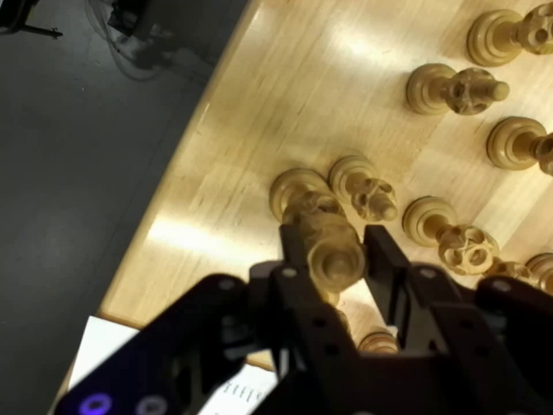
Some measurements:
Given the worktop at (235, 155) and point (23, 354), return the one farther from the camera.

That would be point (23, 354).

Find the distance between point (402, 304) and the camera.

132 mm.

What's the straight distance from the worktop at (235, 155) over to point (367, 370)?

About 178 mm.

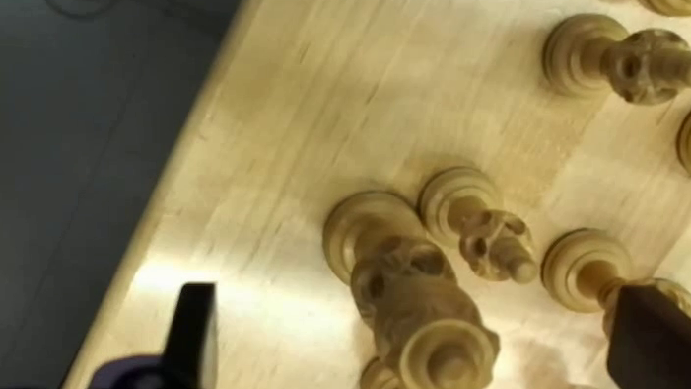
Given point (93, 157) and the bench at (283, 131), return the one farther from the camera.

That would be point (93, 157).

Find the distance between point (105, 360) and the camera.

267 mm.

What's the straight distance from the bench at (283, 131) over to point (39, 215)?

About 1180 mm.

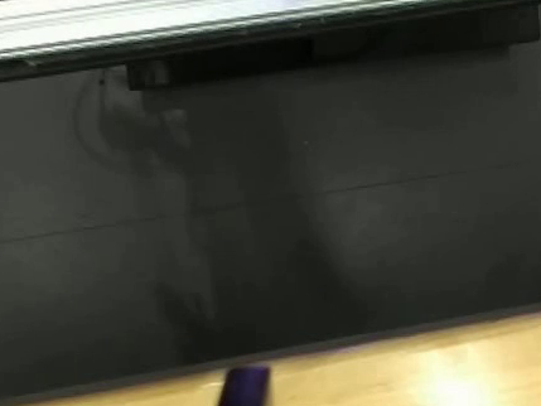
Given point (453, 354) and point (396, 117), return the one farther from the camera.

That would be point (396, 117).

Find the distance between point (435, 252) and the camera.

1409 mm.

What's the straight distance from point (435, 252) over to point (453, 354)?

About 1030 mm.

